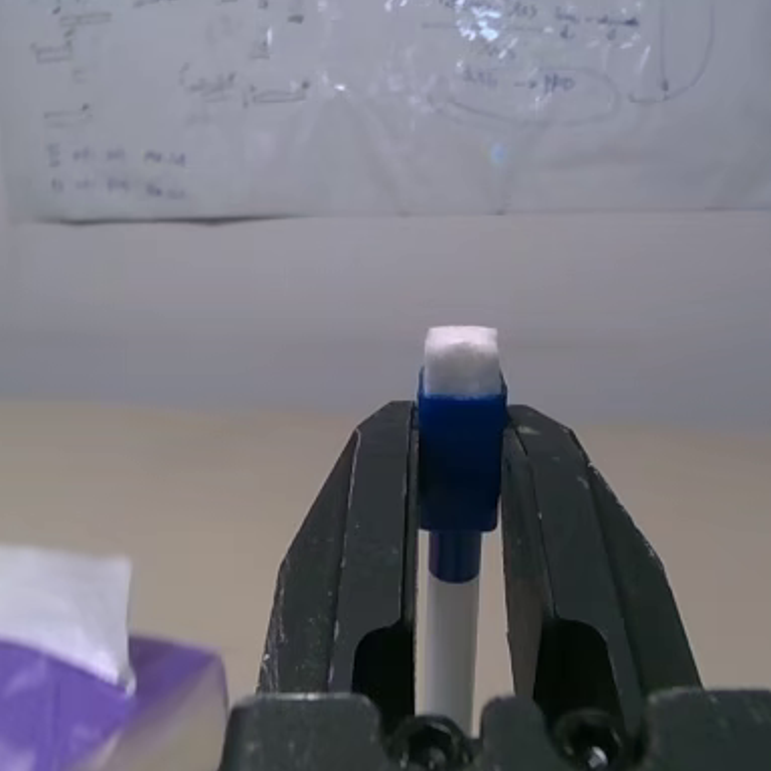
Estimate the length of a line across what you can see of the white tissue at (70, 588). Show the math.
Actual size ~ 4.8 cm
Opposite edges: (52, 654), (80, 553)
Size in pixels = sqrt((80 - 52)**2 + (654 - 553)**2) = 105 px
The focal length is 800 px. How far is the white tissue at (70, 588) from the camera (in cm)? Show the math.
Distance from the camera = focal length * actual size / size in pixels = 800 * 4.8 / 105 = 36.6 cm
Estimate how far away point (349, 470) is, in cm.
10.7
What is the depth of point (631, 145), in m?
1.325
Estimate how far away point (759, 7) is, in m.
1.259
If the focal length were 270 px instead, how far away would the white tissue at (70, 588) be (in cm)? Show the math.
Distance from the camera = focal length * actual size / size in pixels = 270 * 4.8 / 105 = 12.3 cm
